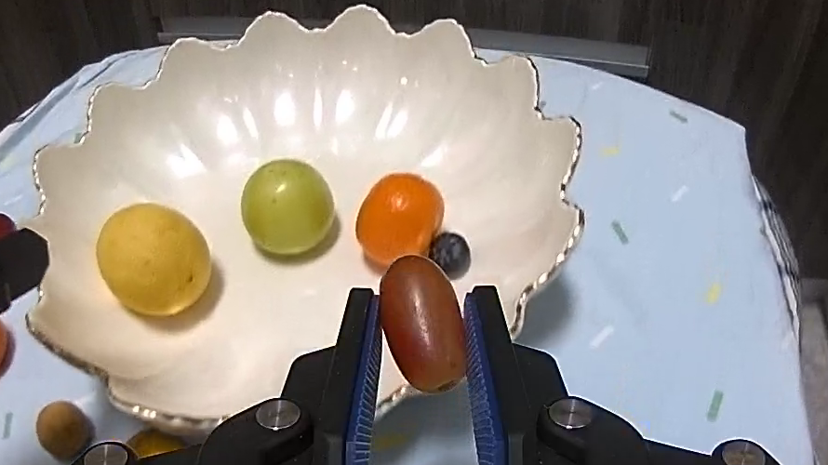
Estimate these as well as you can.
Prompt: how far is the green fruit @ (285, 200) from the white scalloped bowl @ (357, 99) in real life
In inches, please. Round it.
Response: About 4in.

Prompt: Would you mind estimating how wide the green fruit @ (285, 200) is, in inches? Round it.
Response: About 2in.

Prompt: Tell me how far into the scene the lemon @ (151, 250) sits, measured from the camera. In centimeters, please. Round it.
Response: About 23cm.

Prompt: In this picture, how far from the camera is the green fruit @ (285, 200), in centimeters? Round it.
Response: About 27cm.

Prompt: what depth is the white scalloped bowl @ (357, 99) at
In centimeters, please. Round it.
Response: About 36cm.

